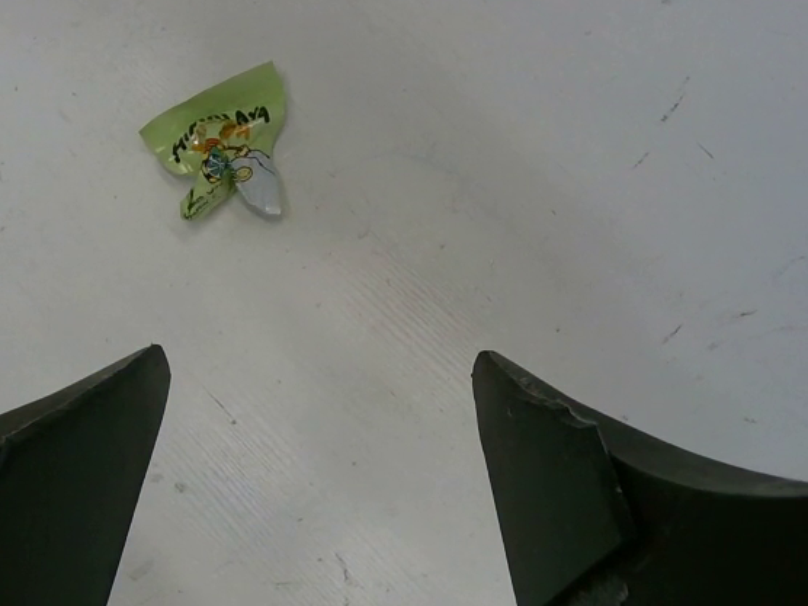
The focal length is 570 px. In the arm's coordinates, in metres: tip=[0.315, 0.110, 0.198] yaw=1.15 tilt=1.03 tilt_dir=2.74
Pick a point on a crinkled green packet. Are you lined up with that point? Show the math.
Crinkled green packet: pixel (218, 135)
Spot straight below the gripper: (338, 373)
Offset right in the picture: about -0.067 m
Offset up in the picture: about 0.129 m
Picture right, in the arm's axes = (cos(yaw), sin(yaw)) = (cos(1.15), sin(1.15)) = (0.408, 0.913)
Picture up, in the arm's axes = (-sin(yaw), cos(yaw)) = (-0.913, 0.408)
Move = offset right * picture right + offset up * picture up = -0.067 * (0.408, 0.913) + 0.129 * (-0.913, 0.408) = (-0.145, -0.009) m
New position = tip + move = (0.315, 0.110) + (-0.145, -0.009) = (0.170, 0.101) m
Distance to move = sqrt((-0.145)^2 + (-0.009)^2) = 0.145 m
Lined up (within 0.02 m)? 0.145 >= 0.02, so no
